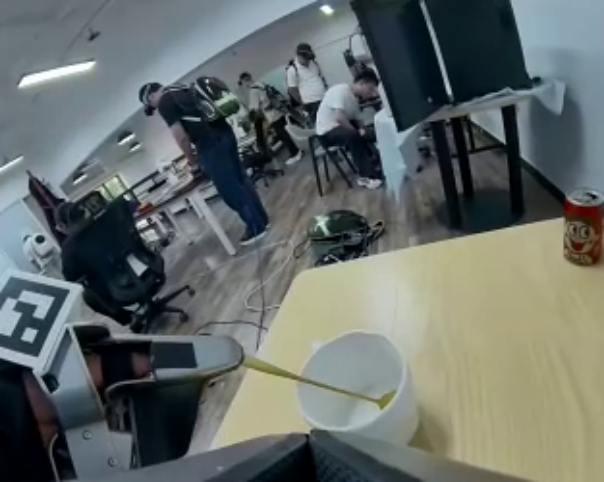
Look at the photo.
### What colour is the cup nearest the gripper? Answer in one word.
White

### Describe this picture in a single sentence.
A gripper holds a yellowish stick-like utensil in a white cup on a light wooden table, with a red can nearby and several people in a busy room behind.

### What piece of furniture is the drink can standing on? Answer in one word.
Table

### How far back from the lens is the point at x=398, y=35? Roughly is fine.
94 cm.

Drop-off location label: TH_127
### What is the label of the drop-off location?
TH_127

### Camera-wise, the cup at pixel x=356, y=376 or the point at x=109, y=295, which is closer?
The cup at pixel x=356, y=376.

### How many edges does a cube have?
A cube has 12 edges.

